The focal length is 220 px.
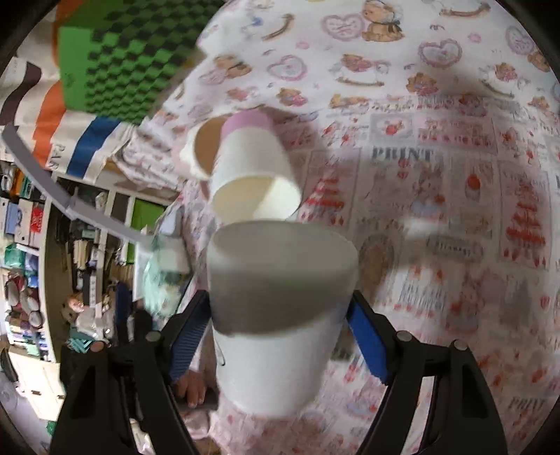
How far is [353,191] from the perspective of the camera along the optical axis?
0.166m

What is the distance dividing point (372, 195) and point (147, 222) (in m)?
1.415

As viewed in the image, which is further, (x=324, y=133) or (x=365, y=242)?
(x=324, y=133)

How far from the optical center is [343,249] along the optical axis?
10.3 cm

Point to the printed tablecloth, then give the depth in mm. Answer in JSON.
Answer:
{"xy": [454, 210], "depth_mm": 110}

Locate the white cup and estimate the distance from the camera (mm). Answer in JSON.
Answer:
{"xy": [277, 315], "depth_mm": 84}

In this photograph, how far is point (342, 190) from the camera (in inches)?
6.82

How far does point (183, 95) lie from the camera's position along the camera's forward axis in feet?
0.605

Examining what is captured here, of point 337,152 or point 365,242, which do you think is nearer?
point 365,242

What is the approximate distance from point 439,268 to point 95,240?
149.9 cm

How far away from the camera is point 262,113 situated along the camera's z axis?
20.6 centimetres

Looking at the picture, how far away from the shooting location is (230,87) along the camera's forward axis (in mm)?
179

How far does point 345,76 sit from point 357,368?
0.239 meters

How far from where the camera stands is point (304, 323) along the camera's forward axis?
0.087 m

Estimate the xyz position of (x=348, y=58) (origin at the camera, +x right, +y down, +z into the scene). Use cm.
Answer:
(5.4, -13.7, 11.7)

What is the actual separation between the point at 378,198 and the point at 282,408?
6.27 inches

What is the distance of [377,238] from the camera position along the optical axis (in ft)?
0.484

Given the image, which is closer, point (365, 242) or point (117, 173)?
point (365, 242)

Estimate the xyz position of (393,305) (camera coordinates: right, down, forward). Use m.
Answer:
(0.081, 0.048, 0.130)
